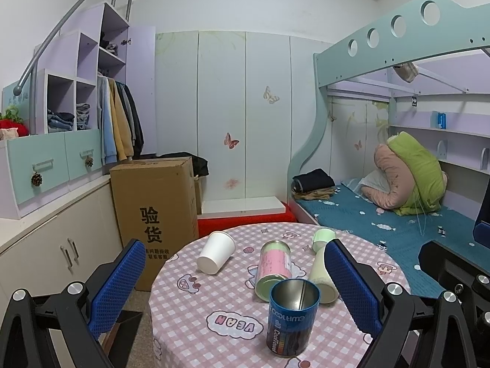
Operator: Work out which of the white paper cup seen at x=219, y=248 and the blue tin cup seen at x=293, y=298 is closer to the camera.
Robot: The blue tin cup.
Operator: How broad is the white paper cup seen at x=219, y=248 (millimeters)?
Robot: 58 mm.
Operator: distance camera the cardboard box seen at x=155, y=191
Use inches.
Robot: 44.8 in.
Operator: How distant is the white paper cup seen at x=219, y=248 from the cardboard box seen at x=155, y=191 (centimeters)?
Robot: 76.3 cm.
